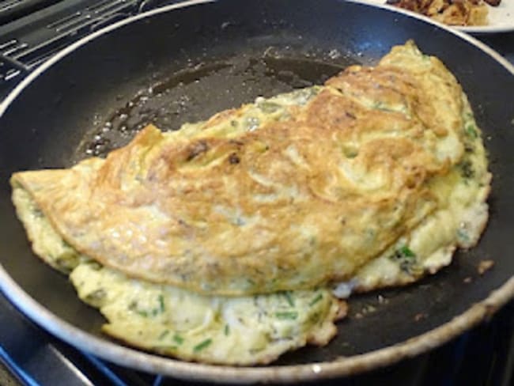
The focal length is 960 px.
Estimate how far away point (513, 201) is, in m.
0.473
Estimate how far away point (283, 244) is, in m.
0.420
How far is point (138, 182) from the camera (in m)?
0.443
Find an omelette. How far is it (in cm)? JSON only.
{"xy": [268, 211], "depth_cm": 42.9}
